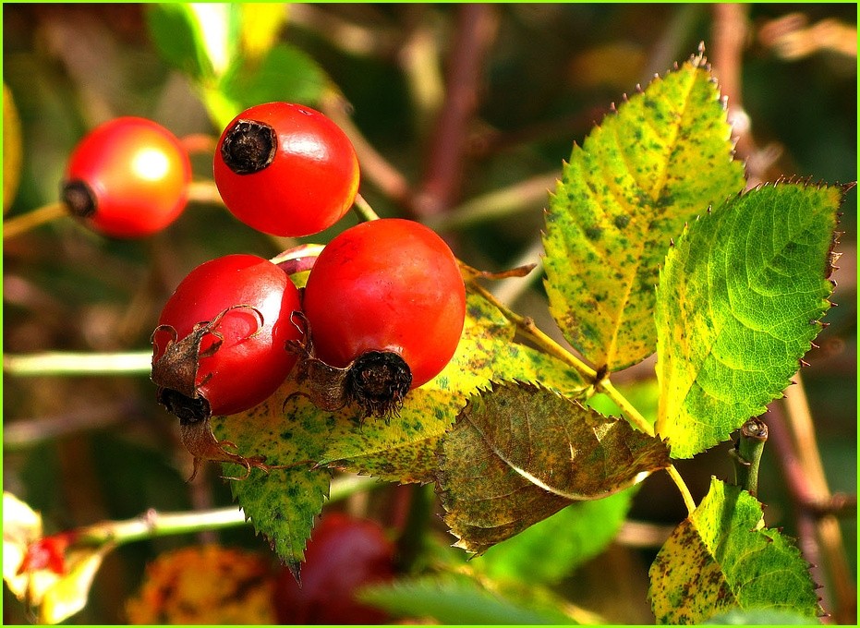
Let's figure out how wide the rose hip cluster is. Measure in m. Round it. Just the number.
0.03

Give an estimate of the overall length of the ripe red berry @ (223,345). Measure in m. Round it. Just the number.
0.02

